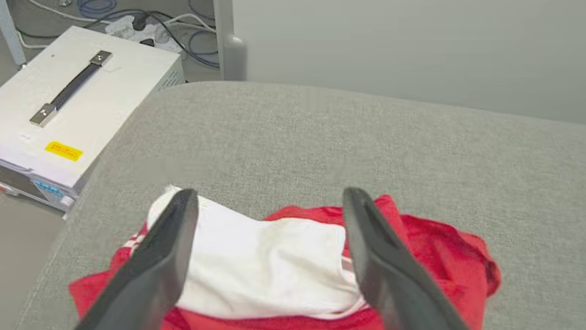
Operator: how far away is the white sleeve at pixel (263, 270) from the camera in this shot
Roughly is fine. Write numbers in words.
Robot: eighteen centimetres
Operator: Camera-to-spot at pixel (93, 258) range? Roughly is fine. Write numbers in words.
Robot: twenty-six centimetres
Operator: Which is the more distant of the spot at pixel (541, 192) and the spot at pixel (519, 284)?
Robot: the spot at pixel (541, 192)
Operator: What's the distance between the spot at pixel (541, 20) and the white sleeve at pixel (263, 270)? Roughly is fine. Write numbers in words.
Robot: fifty-four centimetres
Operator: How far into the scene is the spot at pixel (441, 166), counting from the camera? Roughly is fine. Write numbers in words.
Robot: thirty-two centimetres
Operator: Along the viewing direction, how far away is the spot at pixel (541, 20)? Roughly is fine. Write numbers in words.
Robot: fifty-one centimetres
